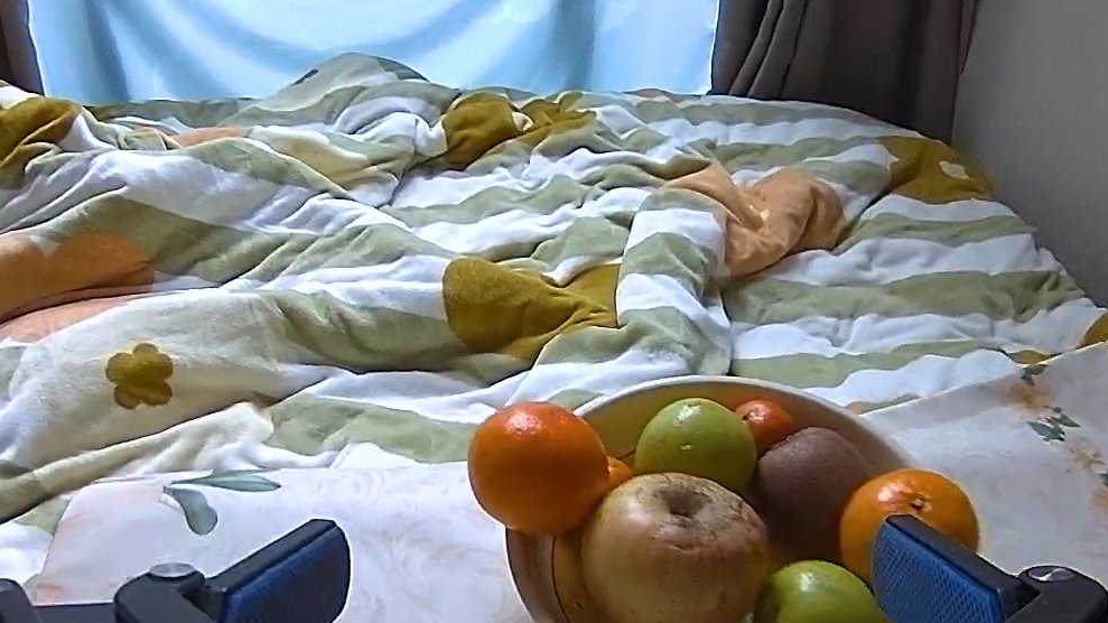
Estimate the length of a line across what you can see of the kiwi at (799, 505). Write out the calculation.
True size ≈ 5.7 cm
Endpoints: (783, 549), (829, 430)
Size in the image = √((829 - 783)² + (549 - 430)²) = 128 px
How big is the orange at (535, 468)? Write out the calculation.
True size ≈ 5.3 cm
Endpoints: (468, 468), (608, 468)
Size in the image = 608 - 468 = 140 px
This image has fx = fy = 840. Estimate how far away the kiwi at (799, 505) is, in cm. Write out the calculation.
Distance = focal length · true size / size in the image = 840 · 5.7 / 128 = 37.4 cm
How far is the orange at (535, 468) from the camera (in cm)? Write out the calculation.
Distance = focal length · true size / size in the image = 840 · 5.3 / 140 = 31.8 cm
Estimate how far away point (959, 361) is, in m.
0.714
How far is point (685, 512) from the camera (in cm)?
31.0
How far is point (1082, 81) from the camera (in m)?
1.030
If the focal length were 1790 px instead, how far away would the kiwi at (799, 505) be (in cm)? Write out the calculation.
Distance = focal length · true size / size in the image = 1790 · 5.7 / 128 = 79.7 cm
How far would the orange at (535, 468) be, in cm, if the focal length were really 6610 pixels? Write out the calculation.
Distance = focal length · true size / size in the image = 6610 · 5.3 / 140 = 250.2 cm
